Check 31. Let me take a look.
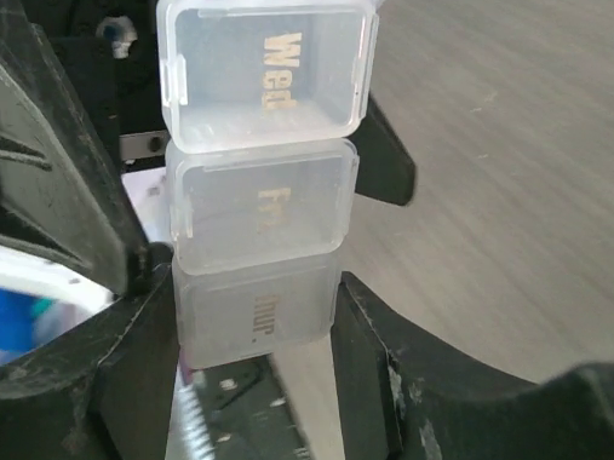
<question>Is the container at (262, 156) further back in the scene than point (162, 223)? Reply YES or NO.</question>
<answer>NO.</answer>
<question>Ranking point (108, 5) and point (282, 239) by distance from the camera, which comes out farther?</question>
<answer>I think point (108, 5).</answer>
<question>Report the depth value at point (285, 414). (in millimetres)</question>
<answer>The camera is 507 mm from point (285, 414).</answer>
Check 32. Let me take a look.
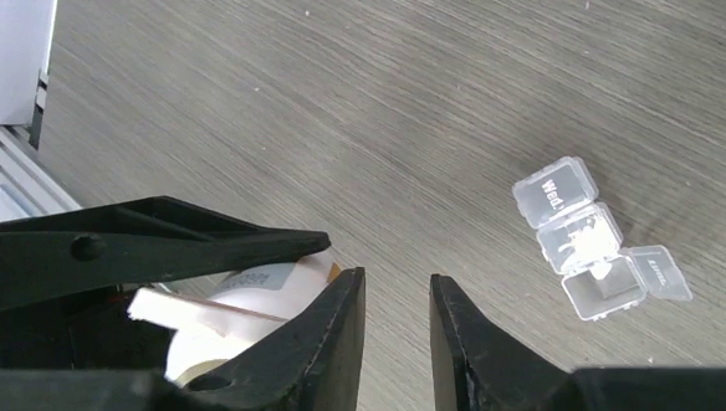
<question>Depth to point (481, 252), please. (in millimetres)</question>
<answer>340 mm, roughly.</answer>
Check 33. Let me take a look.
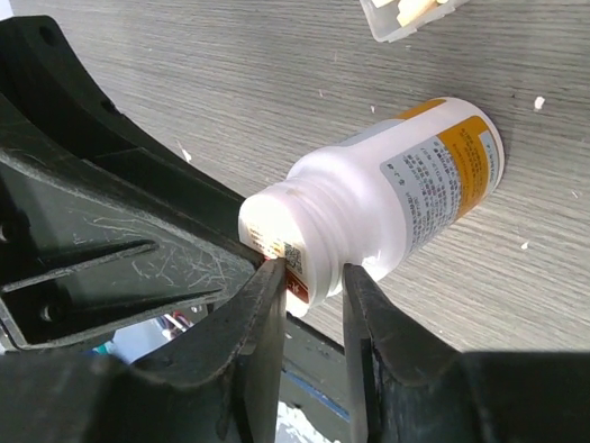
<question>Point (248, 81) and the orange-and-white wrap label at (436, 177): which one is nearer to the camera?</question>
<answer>I'd say the orange-and-white wrap label at (436, 177).</answer>
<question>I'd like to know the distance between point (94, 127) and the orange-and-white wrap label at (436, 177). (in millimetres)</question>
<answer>I get 121 mm.</answer>
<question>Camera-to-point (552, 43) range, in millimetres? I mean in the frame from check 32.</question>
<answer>It's 296 mm away.</answer>
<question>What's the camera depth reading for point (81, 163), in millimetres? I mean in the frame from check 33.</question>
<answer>Close to 149 mm.</answer>
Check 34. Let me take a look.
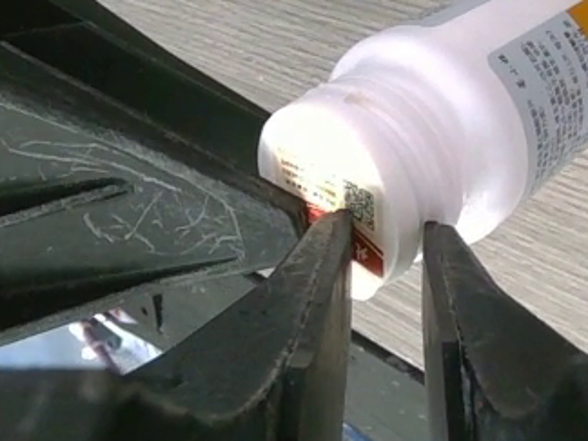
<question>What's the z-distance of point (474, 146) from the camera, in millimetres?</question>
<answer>Maybe 149 mm.</answer>
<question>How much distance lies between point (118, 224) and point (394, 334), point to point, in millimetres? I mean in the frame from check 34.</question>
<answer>201 mm or so.</answer>
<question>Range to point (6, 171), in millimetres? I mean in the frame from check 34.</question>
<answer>Point (6, 171) sits about 153 mm away.</answer>
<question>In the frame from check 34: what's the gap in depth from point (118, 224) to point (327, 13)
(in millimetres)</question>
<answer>Around 121 mm, I think.</answer>
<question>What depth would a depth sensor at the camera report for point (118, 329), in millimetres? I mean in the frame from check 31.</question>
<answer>93 mm from the camera.</answer>
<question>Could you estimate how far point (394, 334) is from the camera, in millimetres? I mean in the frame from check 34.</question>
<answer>Maybe 338 mm.</answer>
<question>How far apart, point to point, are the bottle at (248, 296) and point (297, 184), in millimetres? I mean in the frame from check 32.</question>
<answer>Just about 245 mm.</answer>
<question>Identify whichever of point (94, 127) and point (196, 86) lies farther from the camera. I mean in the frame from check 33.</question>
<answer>My answer is point (196, 86).</answer>
